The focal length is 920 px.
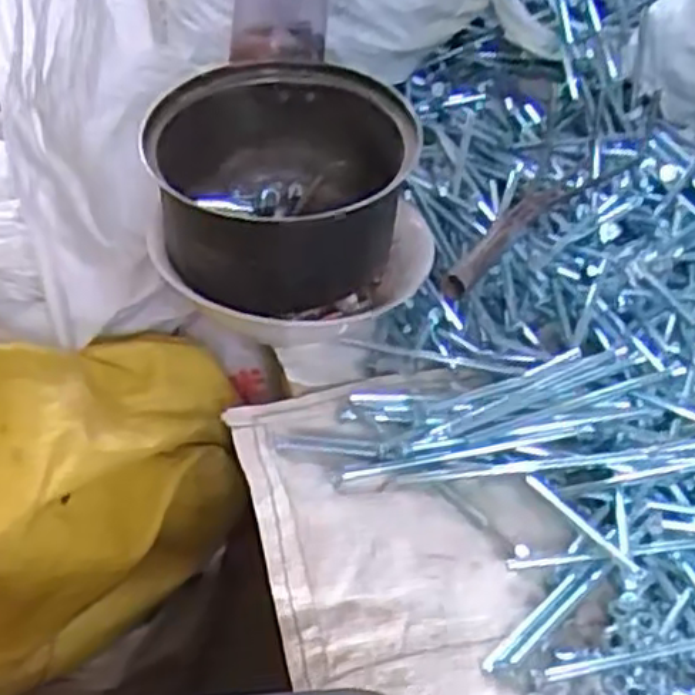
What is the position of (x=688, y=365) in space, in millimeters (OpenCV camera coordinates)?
(220, 14, 640)

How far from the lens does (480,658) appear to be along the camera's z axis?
473mm

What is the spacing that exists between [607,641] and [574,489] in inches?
3.76

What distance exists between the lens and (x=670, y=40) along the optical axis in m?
0.966

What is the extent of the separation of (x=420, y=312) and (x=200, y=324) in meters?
0.195

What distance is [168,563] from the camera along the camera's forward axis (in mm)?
636

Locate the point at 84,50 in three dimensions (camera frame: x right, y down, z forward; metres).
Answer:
(-0.194, -0.217, 0.681)

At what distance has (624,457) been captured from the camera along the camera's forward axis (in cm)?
56.4

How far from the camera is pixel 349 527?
0.515 metres

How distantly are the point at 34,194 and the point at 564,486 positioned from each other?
0.388m

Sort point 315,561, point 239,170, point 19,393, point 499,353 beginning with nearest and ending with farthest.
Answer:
point 315,561
point 19,393
point 499,353
point 239,170

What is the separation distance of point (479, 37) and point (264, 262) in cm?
53.8

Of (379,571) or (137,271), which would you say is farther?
(137,271)

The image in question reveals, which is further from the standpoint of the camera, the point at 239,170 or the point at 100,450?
the point at 239,170

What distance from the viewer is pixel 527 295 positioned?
0.711 m

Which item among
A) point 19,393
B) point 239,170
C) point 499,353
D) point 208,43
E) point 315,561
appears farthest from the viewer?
point 208,43

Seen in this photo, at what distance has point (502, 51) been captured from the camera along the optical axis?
1.029 metres

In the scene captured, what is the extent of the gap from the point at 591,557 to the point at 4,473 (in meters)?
0.337

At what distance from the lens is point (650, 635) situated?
0.502m

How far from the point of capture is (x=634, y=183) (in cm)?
79.5

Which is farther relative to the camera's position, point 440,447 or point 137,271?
point 137,271

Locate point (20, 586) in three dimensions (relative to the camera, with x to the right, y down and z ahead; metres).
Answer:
(-0.190, 0.139, 0.511)

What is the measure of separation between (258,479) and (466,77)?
640 mm
